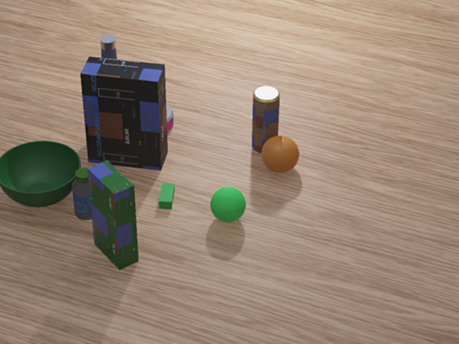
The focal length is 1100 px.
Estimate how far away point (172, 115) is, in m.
2.26
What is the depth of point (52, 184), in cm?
212.8
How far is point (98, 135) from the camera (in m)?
2.14
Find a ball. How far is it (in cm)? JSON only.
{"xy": [228, 204], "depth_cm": 200.6}
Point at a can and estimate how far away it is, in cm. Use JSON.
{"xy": [265, 116], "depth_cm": 215.3}
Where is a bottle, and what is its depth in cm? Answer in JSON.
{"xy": [82, 195], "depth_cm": 201.5}
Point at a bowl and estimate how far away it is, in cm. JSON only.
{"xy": [39, 173], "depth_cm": 214.2}
